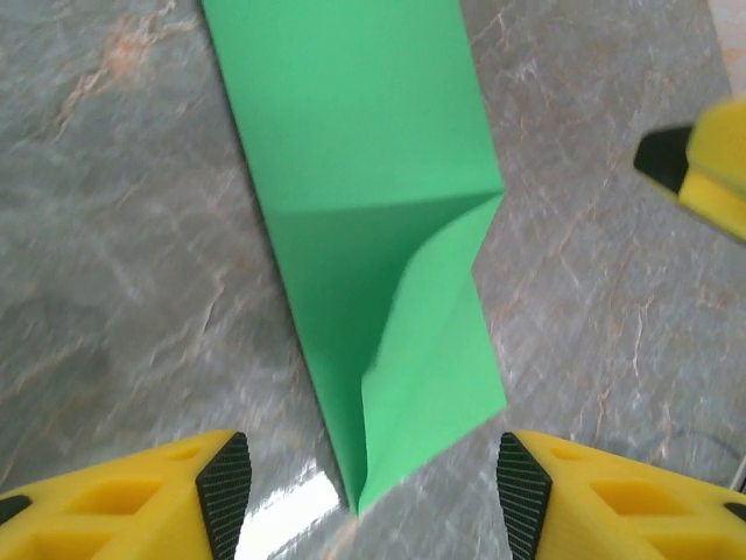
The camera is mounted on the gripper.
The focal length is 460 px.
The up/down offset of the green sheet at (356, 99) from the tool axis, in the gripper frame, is 6 cm up.
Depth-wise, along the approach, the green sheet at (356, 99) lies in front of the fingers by 12 cm.
